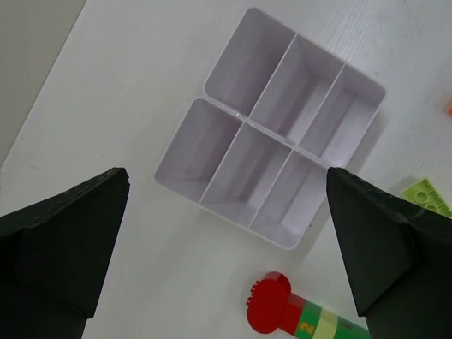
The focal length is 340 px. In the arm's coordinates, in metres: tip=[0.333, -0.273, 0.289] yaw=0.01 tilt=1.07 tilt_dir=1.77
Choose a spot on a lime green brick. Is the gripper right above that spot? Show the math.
Lime green brick: pixel (420, 193)
Going straight down, the gripper lands at: (307, 183)
Gap right in the picture ≈ 0.121 m
Gap up in the picture ≈ -0.012 m
Picture right, in the arm's axes = (cos(yaw), sin(yaw)) = (cos(0.01), sin(0.01)) = (1.000, 0.010)
Picture up, in the arm's axes = (-sin(yaw), cos(yaw)) = (-0.010, 1.000)
Move = gap right × picture right + gap up × picture up = 0.121 × (1.000, 0.010) + (-0.012) × (-0.010, 1.000) = (0.121, -0.011) m
New position = tip + move = (0.333, -0.273) + (0.121, -0.011) = (0.454, -0.284) m
Length of the move = √(0.121² + (-0.011)²) = 0.121 m
Lined up (within 0.02 m)? 0.121 ≥ 0.02, so no
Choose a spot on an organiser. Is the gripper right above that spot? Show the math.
Organiser: pixel (285, 112)
Going straight down, the gripper lands at: (307, 183)
Gap right in the picture ≈ -0.022 m
Gap up in the picture ≈ 0.088 m
Picture right, in the arm's axes = (cos(yaw), sin(yaw)) = (cos(0.01), sin(0.01)) = (1.000, 0.010)
Picture up, in the arm's axes = (-sin(yaw), cos(yaw)) = (-0.010, 1.000)
Move = gap right × picture right + gap up × picture up = -0.022 × (1.000, 0.010) + 0.088 × (-0.010, 1.000) = (-0.023, 0.088) m
New position = tip + move = (0.333, -0.273) + (-0.023, 0.088) = (0.310, -0.185) m
Length of the move = √((-0.023)² + 0.088²) = 0.091 m
Lined up (within 0.02 m)? 0.091 ≥ 0.02, so no
